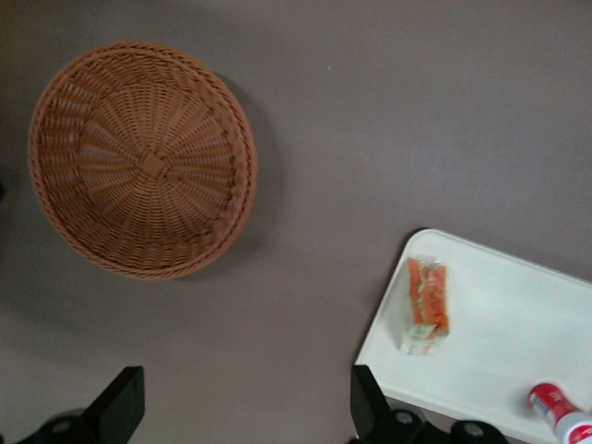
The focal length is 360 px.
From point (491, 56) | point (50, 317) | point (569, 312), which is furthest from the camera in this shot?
point (50, 317)

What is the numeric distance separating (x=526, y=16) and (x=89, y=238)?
0.631 metres

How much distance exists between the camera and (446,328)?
0.475m

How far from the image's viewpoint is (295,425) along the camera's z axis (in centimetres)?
57.4

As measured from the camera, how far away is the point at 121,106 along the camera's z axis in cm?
47.0

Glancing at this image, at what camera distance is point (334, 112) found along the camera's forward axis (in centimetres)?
47.5

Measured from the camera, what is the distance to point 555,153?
1.548ft

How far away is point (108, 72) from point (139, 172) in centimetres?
12.7

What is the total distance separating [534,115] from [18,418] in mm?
909

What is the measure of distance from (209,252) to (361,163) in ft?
0.767

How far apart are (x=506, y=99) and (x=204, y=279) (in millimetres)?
480

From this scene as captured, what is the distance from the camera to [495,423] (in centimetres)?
55.2

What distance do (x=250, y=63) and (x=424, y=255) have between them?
35.2 cm

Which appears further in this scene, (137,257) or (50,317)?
(50,317)

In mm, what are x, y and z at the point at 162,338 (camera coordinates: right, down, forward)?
(-211, 173, 554)

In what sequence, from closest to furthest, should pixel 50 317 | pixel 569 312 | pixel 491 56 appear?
pixel 491 56 → pixel 569 312 → pixel 50 317

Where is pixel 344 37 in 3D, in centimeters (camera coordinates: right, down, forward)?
(5.9, -24.2, 45.6)

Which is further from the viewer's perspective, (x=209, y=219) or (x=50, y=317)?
(x=50, y=317)

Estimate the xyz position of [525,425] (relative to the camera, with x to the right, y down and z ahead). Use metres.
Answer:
(0.351, 0.306, 0.551)

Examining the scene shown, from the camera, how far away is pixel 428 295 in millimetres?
491

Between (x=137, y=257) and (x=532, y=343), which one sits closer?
(x=137, y=257)

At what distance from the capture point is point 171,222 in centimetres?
50.0

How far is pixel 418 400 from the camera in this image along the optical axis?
21.66 inches
